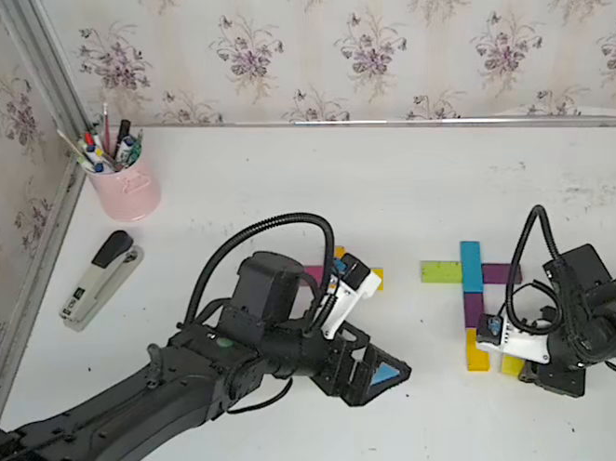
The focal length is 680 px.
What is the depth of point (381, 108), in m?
1.25
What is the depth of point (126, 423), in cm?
50.8
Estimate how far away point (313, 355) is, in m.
0.74
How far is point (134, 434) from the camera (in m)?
0.52
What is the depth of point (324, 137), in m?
1.26
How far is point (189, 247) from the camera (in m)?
1.08
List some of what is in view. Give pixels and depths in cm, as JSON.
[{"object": "teal wooden block", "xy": [470, 253], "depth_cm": 105.7}, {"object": "pink metal pen bucket", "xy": [133, 192], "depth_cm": 104.7}]
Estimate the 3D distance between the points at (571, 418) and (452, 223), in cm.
35.2
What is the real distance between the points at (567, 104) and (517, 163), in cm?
18.5
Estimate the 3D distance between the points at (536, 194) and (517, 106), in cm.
21.4
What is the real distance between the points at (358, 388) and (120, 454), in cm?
27.7
